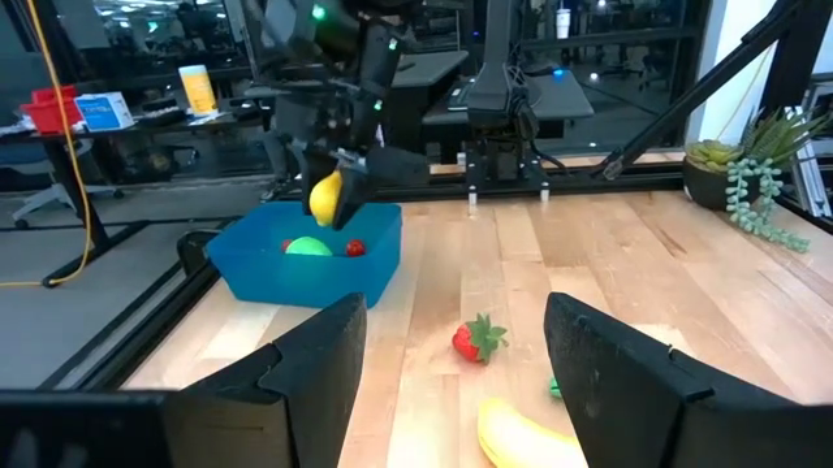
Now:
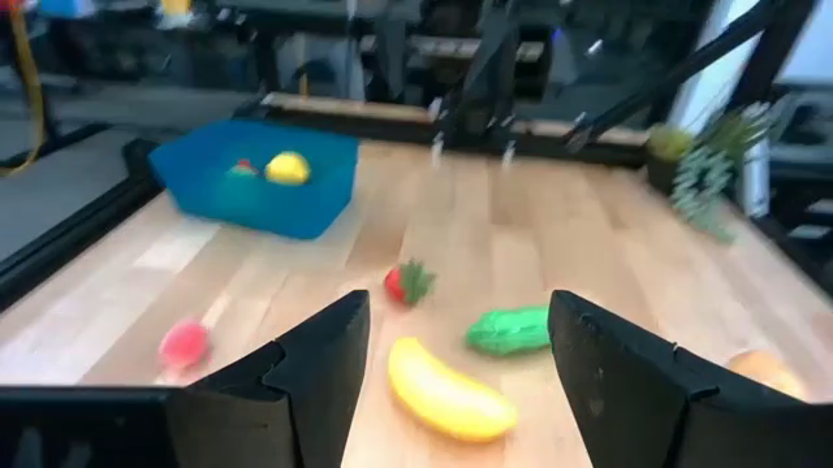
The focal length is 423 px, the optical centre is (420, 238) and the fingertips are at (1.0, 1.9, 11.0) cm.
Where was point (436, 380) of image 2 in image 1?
[535, 442]
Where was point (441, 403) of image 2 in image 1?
[536, 464]
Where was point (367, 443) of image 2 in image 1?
out of view
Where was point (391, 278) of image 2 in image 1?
[459, 337]
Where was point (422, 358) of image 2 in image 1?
[512, 418]
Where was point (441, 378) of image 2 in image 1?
[541, 439]
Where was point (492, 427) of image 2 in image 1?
out of view
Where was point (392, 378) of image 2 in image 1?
[483, 444]
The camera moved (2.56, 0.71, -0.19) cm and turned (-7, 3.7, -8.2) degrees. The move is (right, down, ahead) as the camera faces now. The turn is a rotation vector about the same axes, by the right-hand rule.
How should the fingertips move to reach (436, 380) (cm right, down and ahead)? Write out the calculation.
In image 1: (535, 442)
Lens distortion: small
Without the rotation = (535, 442) rotated by (7, -3.7, 8.2) degrees = (477, 391)
Parallax in x = 477 - 436 = 41 px
Pixels from centre = 477 - 420 = 57 px
Depth = (focal length · move right - pixels from centre · move ahead) / parallax = (423 · 2.56 - 57 · (-0.19)) / 41 = (1082.88 - (-10.83)) / 41 = 1093.71 / 41 = 26.7 cm
Right of the camera = (x - centre x) · depth / focal length = (436 - 420) · 26.7 / 423 = 1.0 cm
Down from the camera = (y - centre y) · depth / focal length = (380 - 238) · 26.7 / 423 = 9.0 cm
From the fingertips = (right, down, depth) - fingertips = (1.0, 9.0, 26.7) - (1.0, 1.9, 11.0) = (0.0, 7.1, 15.7) cm
Is that point where the fingertips would close? no
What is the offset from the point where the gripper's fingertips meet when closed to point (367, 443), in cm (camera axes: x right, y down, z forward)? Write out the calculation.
In image 1: out of view, so can't triangulate
Depth by eye ≈ 25.1 cm
Right of the camera = (x - centre x) · depth / focal length = (367 - 420) · 25.1 / 423 = -3.1 cm
Down from the camera = (y - centre y) · depth / focal length = (443 - 238) · 25.1 / 423 = 12.2 cm
From the fingertips = (right, down, depth) - fingertips = (-3.1, 12.2, 25.1) - (1.0, 1.9, 11.0) = (-4.1, 10.3, 14.1) cm
Is that point where the fingertips would close? no
